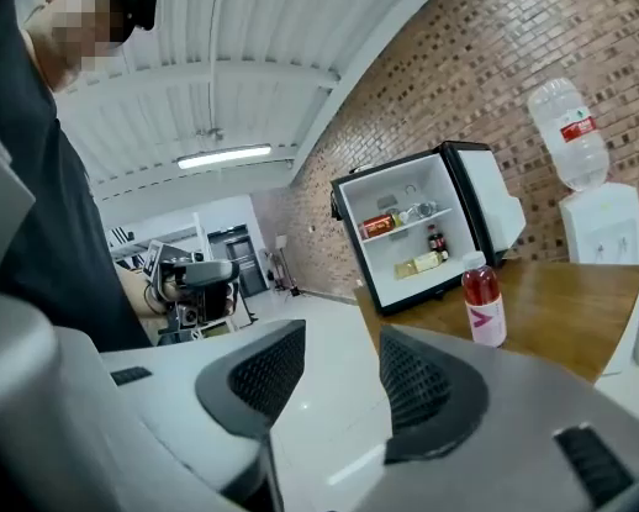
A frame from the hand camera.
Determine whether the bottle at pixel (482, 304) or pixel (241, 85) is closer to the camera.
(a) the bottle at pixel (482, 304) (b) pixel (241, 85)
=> a
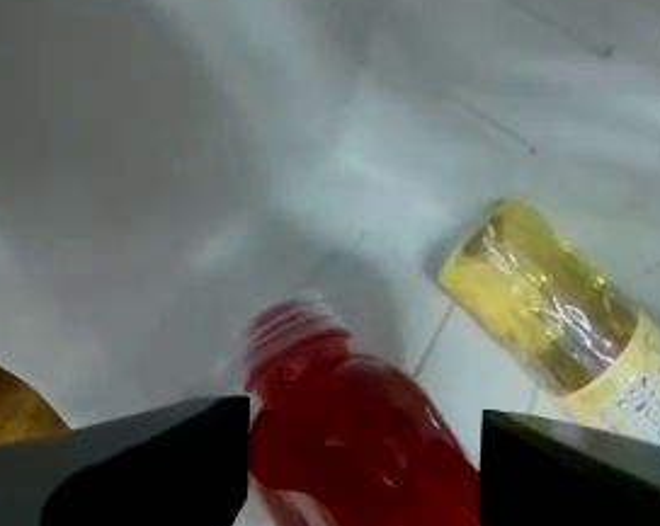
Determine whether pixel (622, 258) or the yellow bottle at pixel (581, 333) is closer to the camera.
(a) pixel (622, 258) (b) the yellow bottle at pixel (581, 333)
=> b
